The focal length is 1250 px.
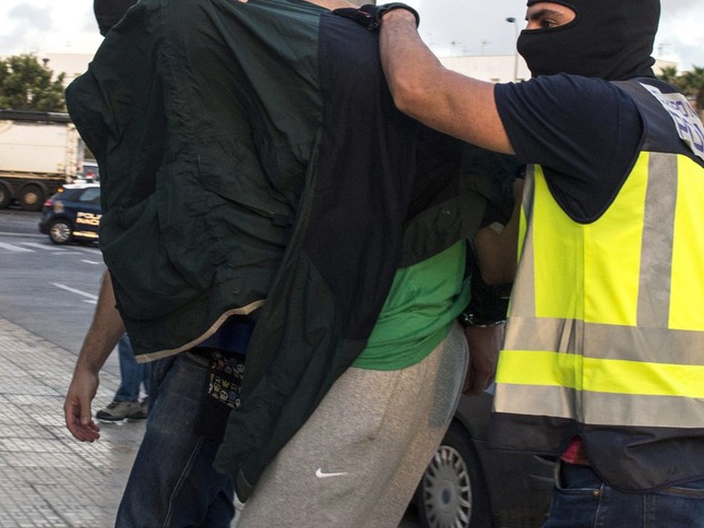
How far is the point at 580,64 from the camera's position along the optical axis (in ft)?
7.54

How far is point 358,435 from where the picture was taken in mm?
2235

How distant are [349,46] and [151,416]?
3.11ft

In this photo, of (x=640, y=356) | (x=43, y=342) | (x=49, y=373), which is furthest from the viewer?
(x=43, y=342)

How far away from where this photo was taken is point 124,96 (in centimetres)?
238

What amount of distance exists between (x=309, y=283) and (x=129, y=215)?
1.29 feet

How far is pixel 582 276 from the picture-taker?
213cm

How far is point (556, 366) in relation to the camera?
2174 mm

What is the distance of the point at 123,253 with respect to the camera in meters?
2.32

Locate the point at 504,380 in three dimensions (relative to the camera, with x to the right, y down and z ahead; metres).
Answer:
(0.27, 0.20, 2.19)

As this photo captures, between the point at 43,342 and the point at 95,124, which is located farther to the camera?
the point at 43,342

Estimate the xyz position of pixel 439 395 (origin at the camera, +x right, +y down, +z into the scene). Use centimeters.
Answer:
(17, 25, 241)

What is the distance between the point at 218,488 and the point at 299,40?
104 centimetres

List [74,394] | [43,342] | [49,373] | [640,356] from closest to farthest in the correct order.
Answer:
[640,356], [74,394], [49,373], [43,342]

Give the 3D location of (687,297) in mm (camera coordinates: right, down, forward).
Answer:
(572, 57, 2131)

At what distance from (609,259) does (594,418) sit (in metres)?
0.27

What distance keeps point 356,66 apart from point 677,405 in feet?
2.66

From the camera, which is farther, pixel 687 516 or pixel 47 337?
pixel 47 337

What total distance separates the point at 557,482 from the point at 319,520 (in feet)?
1.44

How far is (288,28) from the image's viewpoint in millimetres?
2222

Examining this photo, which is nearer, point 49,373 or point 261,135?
point 261,135

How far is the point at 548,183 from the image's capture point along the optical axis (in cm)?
217

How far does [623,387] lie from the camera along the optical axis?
2097 mm
